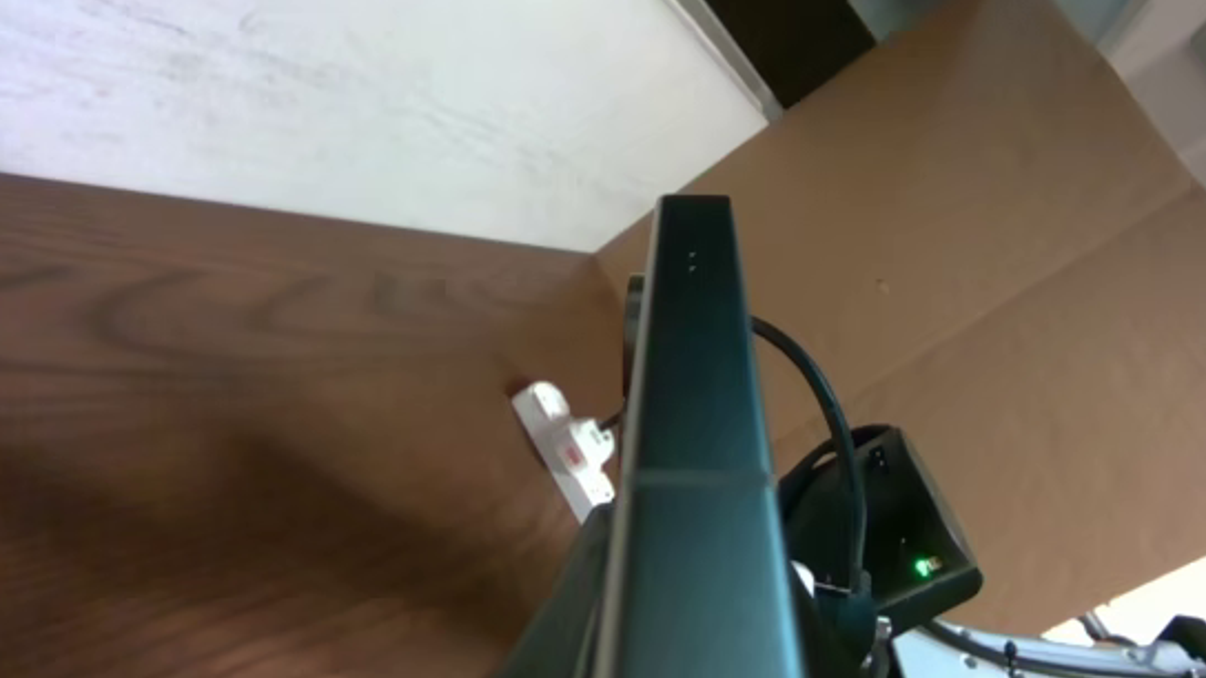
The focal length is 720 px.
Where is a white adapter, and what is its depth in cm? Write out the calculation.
Location: (573, 444)
Edge pixels: (543, 461), (598, 428)
Span in pixels = √((598 − 543)² + (461 − 428)²) = 64 px
Real span ≈ 6.9 cm
Distance from the camera = focal length × real span ÷ span in pixels = 720 × 6.9 ÷ 64 = 77.6 cm
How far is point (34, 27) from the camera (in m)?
0.360
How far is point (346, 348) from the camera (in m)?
0.591
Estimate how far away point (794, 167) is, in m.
1.129
